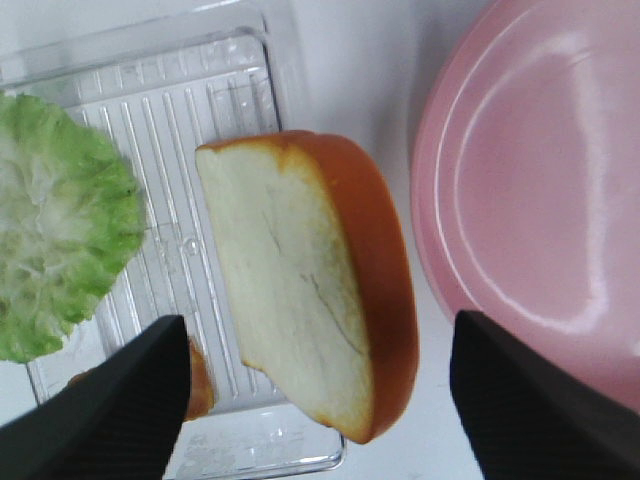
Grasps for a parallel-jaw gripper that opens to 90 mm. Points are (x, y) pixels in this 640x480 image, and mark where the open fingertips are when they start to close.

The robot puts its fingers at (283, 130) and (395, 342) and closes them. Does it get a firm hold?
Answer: No

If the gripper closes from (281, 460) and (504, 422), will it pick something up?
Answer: No

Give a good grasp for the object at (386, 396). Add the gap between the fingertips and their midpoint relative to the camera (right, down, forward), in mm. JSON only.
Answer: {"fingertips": [[191, 304], [436, 245]], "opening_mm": 84, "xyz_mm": [-3, 19, 162]}

